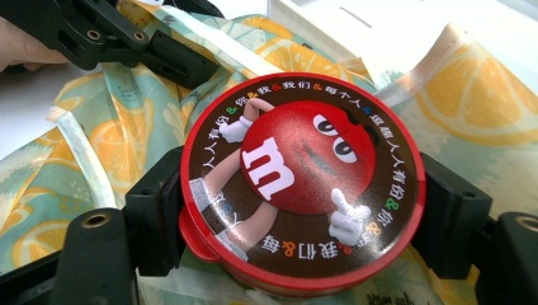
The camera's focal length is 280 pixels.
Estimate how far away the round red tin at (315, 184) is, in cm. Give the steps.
True span ~ 5.6 cm
Endpoints: (180, 184), (424, 184)
Span in pixels = 424 - 180 = 244 px
Depth = focal length * true span / span in pixels = 280 * 5.6 / 244 = 6.4 cm
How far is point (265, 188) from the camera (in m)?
0.06
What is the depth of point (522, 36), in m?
0.21
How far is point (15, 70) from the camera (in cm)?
18.7
